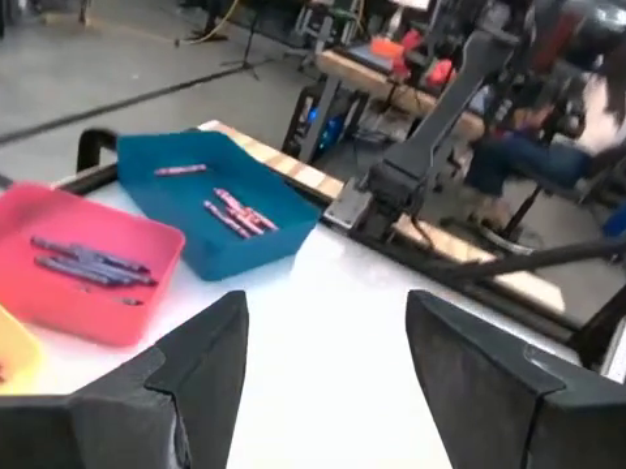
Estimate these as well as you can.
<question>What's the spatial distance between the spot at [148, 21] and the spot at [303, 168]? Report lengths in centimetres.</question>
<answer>441.1 cm</answer>
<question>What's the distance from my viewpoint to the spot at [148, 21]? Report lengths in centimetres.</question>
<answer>434.8 cm, roughly.</answer>
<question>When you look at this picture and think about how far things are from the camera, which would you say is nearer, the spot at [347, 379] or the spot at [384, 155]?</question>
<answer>The spot at [347, 379], by the look of it.</answer>
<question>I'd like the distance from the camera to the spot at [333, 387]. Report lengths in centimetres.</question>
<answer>I'd say 47.4 cm.</answer>
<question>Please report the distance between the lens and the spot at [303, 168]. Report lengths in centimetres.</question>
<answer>About 87.8 cm.</answer>
